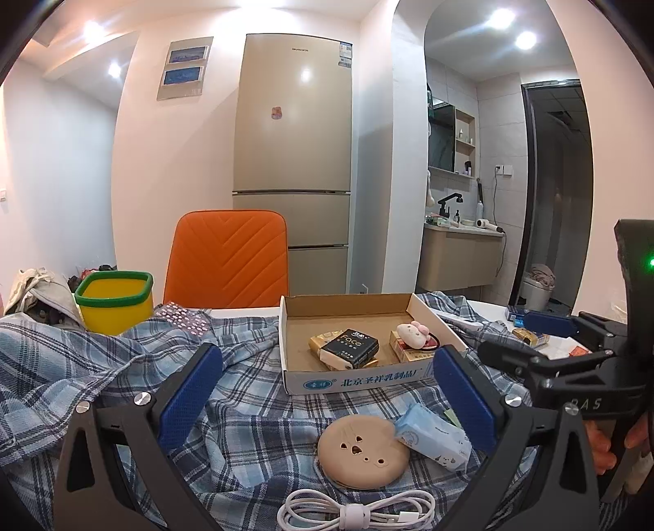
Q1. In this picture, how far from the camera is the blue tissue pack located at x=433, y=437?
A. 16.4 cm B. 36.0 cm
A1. A. 16.4 cm

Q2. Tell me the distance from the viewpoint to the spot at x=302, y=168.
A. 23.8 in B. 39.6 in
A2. B. 39.6 in

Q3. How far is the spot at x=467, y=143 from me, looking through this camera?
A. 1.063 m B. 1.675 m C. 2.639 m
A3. B. 1.675 m

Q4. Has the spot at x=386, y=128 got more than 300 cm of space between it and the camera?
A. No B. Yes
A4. A. No

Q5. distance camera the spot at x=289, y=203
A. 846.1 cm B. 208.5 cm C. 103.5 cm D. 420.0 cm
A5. C. 103.5 cm

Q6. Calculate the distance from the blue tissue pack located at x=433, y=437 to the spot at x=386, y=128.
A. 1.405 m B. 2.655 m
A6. A. 1.405 m

